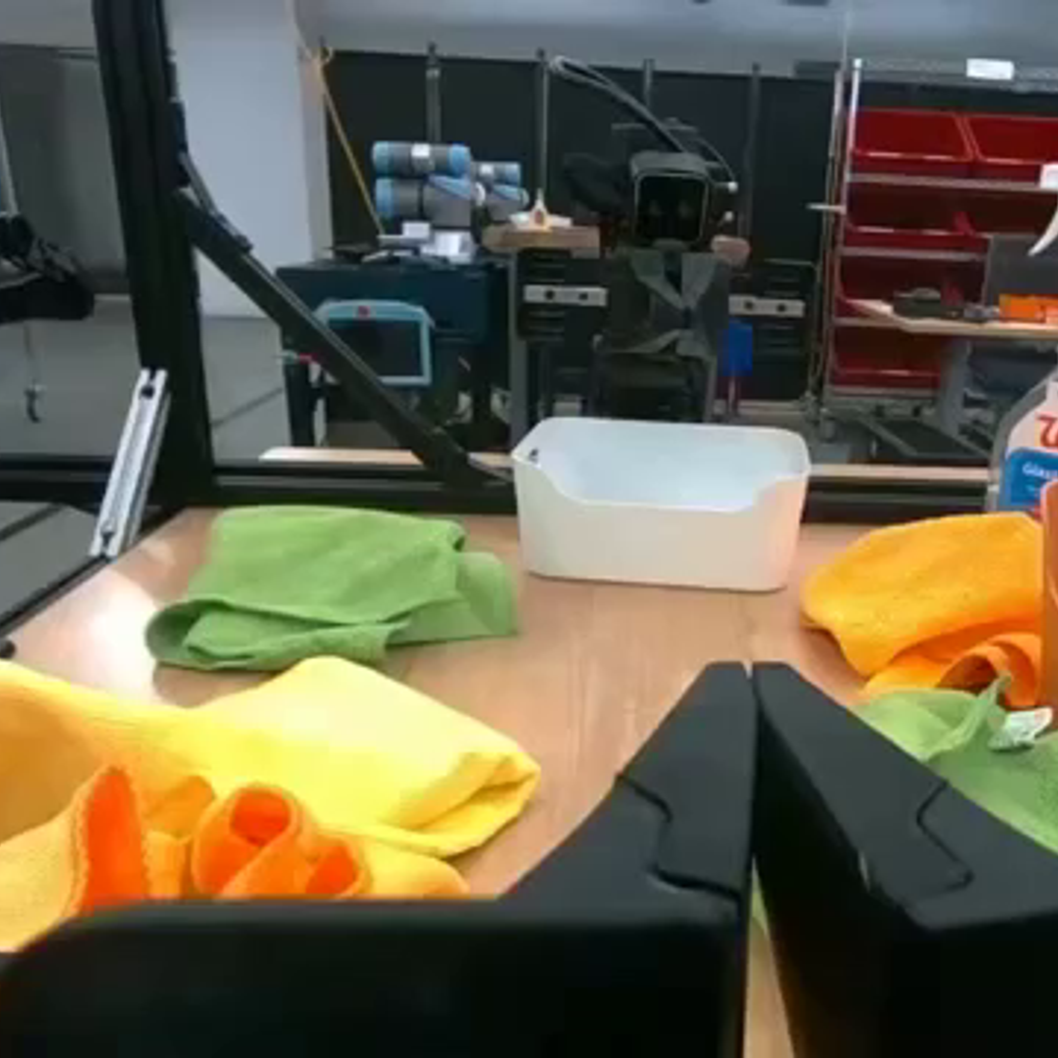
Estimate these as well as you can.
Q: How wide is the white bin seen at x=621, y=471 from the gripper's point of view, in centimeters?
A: 17.7cm.
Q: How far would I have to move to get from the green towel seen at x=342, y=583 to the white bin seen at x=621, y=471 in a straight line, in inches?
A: 9.3in.
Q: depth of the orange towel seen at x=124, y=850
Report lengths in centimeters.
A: 23.8cm.
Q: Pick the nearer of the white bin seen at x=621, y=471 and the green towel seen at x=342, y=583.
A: The green towel.
